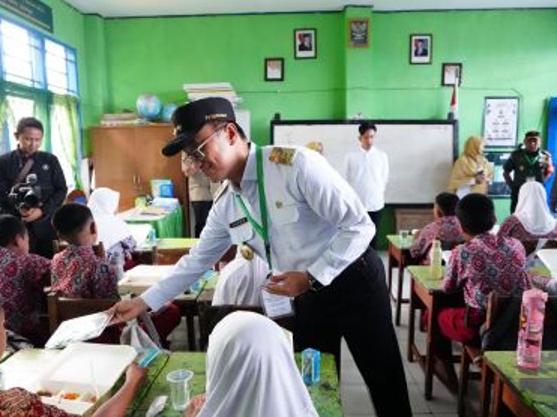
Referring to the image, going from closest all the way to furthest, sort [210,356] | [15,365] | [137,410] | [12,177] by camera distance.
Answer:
[210,356], [137,410], [15,365], [12,177]

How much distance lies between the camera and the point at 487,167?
6.29m

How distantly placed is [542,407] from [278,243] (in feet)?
3.28

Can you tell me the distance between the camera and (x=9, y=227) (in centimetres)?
225

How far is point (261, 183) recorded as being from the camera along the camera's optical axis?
172 cm

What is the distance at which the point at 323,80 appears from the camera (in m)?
6.66

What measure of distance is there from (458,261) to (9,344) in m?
2.20

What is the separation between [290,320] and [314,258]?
12.2 inches

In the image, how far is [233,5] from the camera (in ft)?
20.1

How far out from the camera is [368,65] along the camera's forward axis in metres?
6.46

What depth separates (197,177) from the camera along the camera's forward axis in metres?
5.87

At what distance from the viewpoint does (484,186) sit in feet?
20.5

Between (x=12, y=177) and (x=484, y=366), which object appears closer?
(x=484, y=366)

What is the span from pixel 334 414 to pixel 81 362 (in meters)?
0.85

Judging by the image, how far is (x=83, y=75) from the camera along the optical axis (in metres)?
6.35

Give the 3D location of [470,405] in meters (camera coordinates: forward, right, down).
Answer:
(2.60, 1.12, 1.15)

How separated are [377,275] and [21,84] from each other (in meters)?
4.64

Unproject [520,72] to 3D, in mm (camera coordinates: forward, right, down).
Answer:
(6600, 3480, -1951)

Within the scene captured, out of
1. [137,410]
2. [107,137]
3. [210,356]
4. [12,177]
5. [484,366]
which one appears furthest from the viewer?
[107,137]

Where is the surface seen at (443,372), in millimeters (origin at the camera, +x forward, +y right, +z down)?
(2808, 1035, 1035)

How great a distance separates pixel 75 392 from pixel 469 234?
6.80ft

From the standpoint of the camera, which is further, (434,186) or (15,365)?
(434,186)

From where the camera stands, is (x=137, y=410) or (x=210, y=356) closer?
(x=210, y=356)
